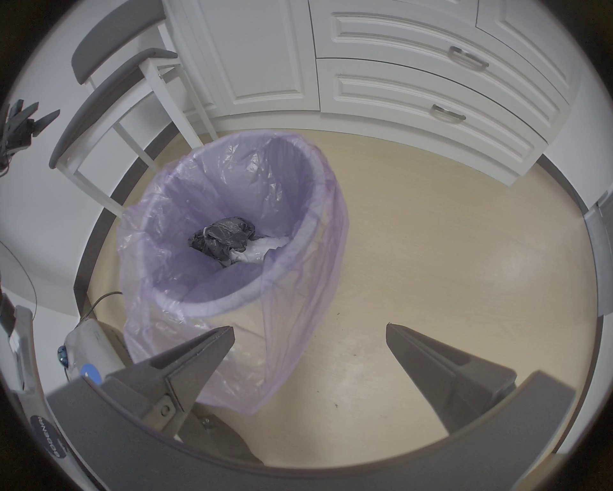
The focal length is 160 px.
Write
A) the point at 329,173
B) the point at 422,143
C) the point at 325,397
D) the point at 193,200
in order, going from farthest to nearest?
the point at 422,143 > the point at 325,397 > the point at 193,200 > the point at 329,173

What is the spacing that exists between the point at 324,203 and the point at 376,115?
1.700 feet

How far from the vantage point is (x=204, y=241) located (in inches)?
8.57

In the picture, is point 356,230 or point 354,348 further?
point 356,230

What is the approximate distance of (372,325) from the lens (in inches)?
11.56

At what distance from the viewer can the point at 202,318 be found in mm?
102

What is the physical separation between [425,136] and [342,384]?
72.2 centimetres

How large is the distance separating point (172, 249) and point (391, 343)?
23.8cm

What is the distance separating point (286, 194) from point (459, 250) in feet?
1.41

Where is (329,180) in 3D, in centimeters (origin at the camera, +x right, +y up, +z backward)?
(2.0, 5.7, -13.8)

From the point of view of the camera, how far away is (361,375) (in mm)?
258

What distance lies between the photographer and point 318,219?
122 millimetres

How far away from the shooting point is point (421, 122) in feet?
1.22

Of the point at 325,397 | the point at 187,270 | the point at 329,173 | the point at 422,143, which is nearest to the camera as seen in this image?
the point at 329,173

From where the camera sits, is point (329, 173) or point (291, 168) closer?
point (329, 173)

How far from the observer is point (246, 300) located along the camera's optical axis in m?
0.10

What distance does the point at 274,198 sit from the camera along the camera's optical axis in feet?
0.70

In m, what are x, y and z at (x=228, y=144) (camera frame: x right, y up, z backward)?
(-0.106, 0.138, -0.192)

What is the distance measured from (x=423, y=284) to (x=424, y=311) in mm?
58

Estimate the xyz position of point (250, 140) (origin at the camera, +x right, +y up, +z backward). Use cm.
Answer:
(-7.2, 13.6, -18.5)

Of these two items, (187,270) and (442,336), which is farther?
(442,336)

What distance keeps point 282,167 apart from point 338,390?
385mm

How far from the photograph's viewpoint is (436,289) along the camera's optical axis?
0.30 m
